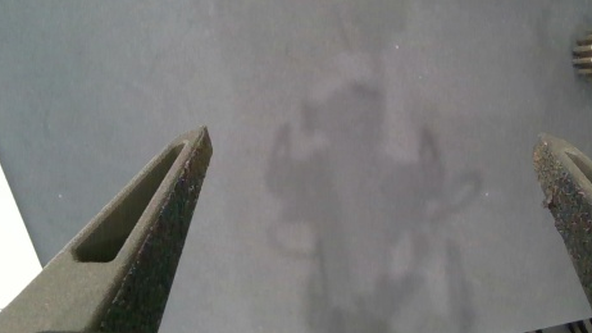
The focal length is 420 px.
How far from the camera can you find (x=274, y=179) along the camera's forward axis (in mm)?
327

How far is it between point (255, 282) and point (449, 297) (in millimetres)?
158

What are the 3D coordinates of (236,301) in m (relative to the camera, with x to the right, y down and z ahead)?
(-0.048, 0.111, 0.350)

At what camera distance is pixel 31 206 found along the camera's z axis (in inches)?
13.75

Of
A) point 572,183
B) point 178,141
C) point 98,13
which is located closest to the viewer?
point 572,183

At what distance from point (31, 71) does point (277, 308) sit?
26.3 centimetres

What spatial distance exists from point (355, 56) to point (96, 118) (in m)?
0.201

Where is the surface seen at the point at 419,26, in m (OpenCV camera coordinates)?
(0.090, -0.102, 0.291)

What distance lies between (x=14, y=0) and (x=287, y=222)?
25.8 centimetres

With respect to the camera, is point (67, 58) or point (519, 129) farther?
point (67, 58)

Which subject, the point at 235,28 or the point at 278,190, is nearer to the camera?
the point at 235,28

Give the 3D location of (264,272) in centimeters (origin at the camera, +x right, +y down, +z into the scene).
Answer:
(-2.4, 8.5, 34.3)

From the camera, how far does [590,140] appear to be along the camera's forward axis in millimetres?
292

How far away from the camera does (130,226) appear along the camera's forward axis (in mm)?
93

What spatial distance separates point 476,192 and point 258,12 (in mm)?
213

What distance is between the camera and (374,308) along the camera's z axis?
0.338 metres

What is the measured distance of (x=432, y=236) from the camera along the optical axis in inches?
12.65

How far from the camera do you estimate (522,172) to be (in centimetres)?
30.3

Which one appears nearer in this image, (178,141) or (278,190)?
(178,141)

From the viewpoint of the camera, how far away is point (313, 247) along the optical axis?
33.4 cm

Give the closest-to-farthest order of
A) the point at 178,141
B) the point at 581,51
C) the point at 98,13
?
the point at 178,141
the point at 581,51
the point at 98,13

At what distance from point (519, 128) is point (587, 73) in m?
0.059

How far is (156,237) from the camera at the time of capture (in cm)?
9.0
